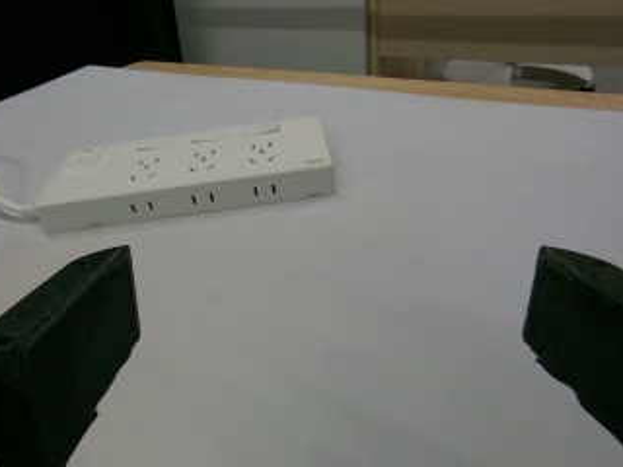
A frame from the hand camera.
distance from the strip near x=187, y=168 to pixel x=189, y=442: 8 inches
the strip near x=187, y=168 depth: 12 inches
sensor-to-pixel x=561, y=397 distance: 7 inches
pixel x=162, y=86 distance to camera: 21 inches
camera-nearest of pixel x=55, y=421 and pixel x=479, y=143: pixel x=55, y=421
